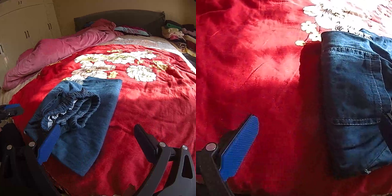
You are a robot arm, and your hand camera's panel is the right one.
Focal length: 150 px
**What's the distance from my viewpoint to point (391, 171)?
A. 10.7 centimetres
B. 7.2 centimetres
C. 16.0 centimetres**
C

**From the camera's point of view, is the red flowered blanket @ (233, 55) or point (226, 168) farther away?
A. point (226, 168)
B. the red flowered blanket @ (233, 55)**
B

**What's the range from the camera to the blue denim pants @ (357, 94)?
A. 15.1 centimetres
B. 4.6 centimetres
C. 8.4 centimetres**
A

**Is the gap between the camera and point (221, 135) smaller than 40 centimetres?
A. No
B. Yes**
B

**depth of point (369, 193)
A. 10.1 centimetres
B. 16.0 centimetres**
B

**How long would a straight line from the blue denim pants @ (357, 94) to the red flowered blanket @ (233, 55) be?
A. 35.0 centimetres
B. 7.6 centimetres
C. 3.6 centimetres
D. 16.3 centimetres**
D

